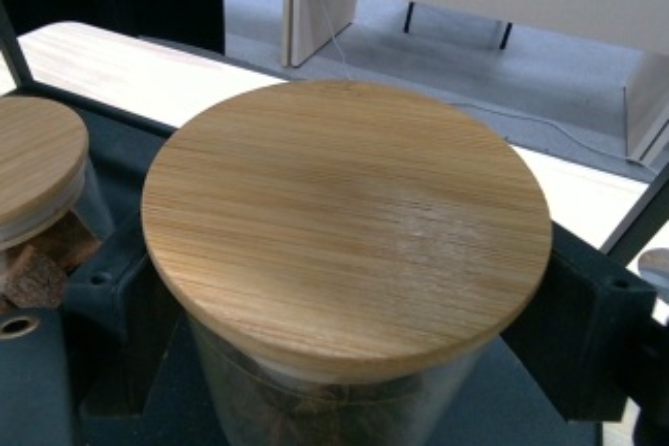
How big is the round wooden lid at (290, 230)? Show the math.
Real size ≈ 5.4 cm
Opposite edges: (145, 230), (550, 230)
Size in pixels = 550 - 145 = 405 px
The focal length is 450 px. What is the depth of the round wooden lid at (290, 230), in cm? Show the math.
Distance = focal length * real size / size in pixels = 450 * 5.4 / 405 = 6.0 cm
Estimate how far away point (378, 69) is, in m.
1.777
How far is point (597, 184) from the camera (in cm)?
29.4
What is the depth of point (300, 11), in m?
1.609
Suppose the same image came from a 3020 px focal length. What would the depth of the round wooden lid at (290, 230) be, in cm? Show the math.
Distance = focal length * real size / size in pixels = 3020 * 5.4 / 405 = 40.3 cm
